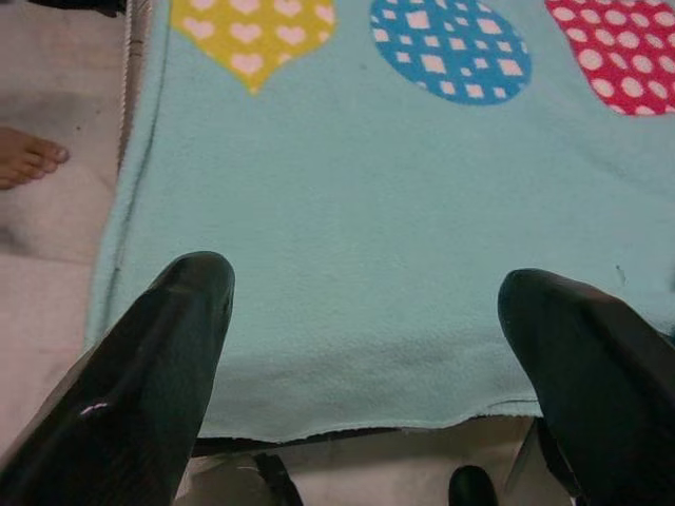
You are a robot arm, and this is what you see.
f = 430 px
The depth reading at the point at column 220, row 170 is 23.7 cm.
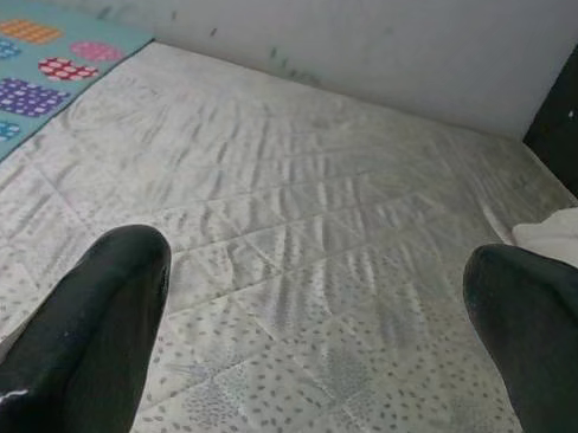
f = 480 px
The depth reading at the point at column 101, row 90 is 103.6 cm.
